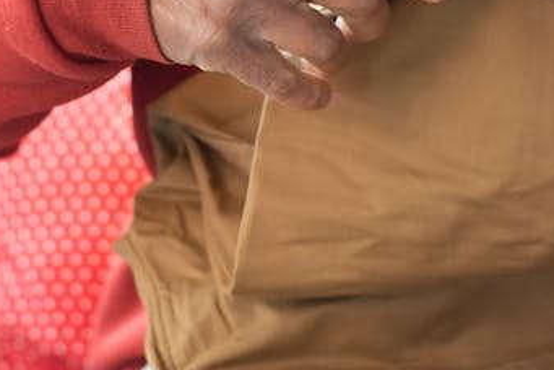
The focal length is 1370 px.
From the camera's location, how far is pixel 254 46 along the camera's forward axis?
29.7 inches

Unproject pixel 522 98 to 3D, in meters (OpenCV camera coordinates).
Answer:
(0.14, -0.05, 0.77)

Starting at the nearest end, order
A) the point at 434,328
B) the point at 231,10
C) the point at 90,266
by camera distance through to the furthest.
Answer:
1. the point at 231,10
2. the point at 434,328
3. the point at 90,266

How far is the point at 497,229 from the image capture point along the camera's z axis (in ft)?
2.63

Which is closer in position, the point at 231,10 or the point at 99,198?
the point at 231,10

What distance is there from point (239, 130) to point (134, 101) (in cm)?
11

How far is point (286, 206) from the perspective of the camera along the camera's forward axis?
0.81m

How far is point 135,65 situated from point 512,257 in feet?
0.92

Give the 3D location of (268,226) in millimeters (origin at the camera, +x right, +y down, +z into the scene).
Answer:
(-5, 24, 814)

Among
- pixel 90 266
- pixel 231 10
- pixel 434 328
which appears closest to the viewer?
pixel 231 10

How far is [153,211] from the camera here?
0.91 m

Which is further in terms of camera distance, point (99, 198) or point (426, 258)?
point (99, 198)

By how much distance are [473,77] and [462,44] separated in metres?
0.02

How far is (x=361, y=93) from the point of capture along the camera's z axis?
0.78 metres

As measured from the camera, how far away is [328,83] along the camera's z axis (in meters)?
0.78

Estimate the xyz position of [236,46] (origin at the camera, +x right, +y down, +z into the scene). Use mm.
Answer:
(-22, -76, 745)

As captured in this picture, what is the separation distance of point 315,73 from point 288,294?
0.47 ft

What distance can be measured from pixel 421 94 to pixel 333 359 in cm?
19

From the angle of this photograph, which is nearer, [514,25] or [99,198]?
[514,25]

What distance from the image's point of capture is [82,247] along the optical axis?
1.16m

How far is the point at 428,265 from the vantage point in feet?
2.68

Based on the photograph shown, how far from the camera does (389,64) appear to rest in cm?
77

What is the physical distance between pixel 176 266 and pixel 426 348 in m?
0.17
